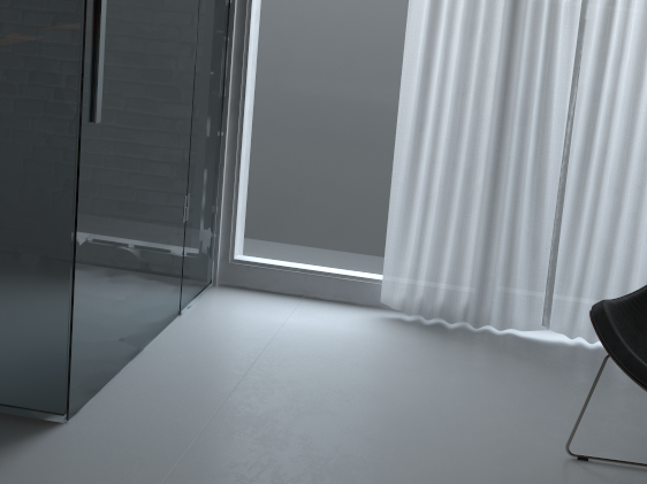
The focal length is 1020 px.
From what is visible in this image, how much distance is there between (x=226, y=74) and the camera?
12.4 feet

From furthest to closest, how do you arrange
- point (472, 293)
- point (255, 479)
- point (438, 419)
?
1. point (472, 293)
2. point (438, 419)
3. point (255, 479)

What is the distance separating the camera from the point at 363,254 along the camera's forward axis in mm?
3940

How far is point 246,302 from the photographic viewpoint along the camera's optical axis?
3.88 meters

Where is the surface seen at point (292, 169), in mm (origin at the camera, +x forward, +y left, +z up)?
(3910, 116, 278)

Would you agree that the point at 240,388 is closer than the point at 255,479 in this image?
No

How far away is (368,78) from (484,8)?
52 cm

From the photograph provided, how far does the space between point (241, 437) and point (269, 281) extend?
1.15 metres

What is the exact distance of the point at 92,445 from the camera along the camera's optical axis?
2.82 metres

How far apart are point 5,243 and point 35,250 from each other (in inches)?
3.4

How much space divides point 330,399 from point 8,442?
2.98 ft

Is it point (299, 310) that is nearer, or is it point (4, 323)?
point (4, 323)

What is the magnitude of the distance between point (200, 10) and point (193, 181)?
0.60 metres

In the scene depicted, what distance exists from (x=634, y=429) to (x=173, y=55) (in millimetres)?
1837

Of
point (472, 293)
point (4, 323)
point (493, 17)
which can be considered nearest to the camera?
point (4, 323)

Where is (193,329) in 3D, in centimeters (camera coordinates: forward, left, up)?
(361, 44, -29)

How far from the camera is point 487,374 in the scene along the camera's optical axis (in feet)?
11.2

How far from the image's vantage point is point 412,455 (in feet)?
9.39

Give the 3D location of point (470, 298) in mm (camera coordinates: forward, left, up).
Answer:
(3787, -544, -209)

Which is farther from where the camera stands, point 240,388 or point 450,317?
point 450,317

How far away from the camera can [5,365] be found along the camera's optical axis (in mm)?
2922

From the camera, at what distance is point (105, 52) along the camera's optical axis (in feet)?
9.01

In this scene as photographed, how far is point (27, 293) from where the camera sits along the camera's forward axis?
112 inches
